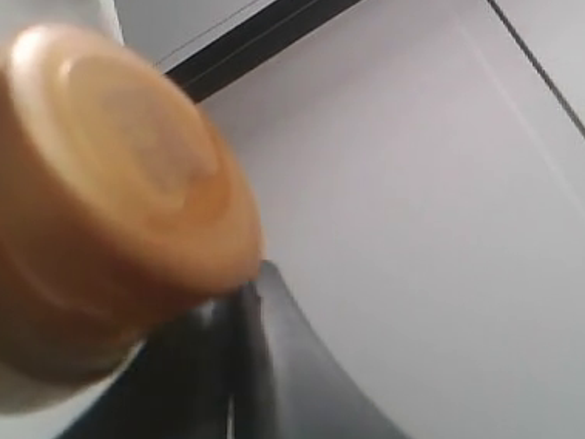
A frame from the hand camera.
The fingertips will meet the bottle at (56, 206) after a gripper-frame move of 17 millimeters to the left, 37 millimeters up and 34 millimeters back.
